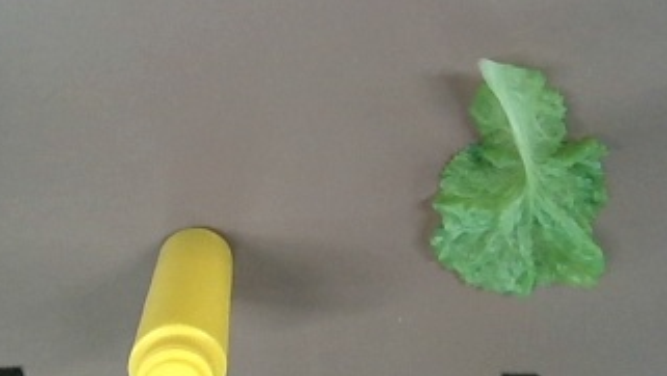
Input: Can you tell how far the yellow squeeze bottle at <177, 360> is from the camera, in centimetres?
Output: Roughly 37.9 centimetres.
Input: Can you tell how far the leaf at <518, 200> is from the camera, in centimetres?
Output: Roughly 49.5 centimetres.
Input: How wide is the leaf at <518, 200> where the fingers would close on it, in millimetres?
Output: Roughly 105 millimetres.
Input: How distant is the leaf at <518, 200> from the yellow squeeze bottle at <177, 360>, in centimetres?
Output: Roughly 23.0 centimetres.
